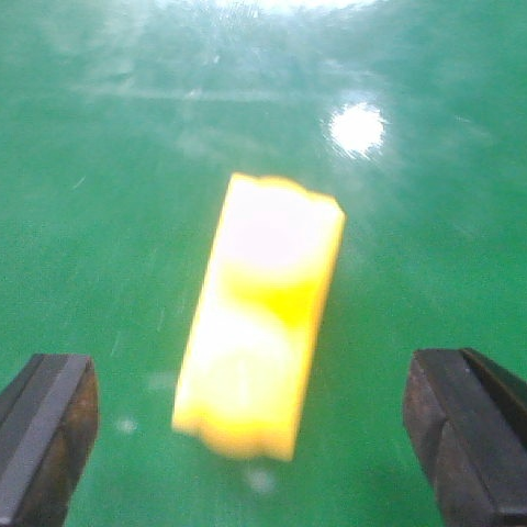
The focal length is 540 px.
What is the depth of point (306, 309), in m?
0.16
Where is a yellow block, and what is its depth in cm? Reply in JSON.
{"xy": [242, 387], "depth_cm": 15.6}
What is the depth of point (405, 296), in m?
0.19
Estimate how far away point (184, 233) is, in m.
0.20
